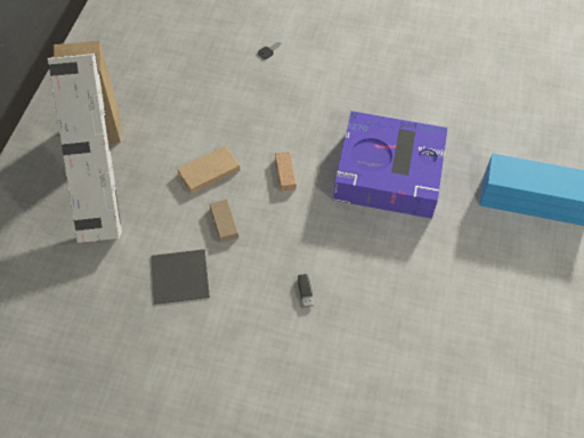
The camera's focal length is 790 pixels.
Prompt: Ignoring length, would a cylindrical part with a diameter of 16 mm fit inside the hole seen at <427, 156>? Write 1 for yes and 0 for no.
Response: 1

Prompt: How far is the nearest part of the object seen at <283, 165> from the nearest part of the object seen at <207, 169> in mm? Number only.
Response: 48

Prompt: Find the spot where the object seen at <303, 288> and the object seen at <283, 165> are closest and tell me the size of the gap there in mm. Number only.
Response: 128

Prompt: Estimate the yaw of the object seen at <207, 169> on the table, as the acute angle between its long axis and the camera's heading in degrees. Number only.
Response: 57

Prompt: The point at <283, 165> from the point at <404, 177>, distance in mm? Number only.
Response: 159

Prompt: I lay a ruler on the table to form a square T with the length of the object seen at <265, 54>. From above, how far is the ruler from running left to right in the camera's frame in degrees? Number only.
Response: 46

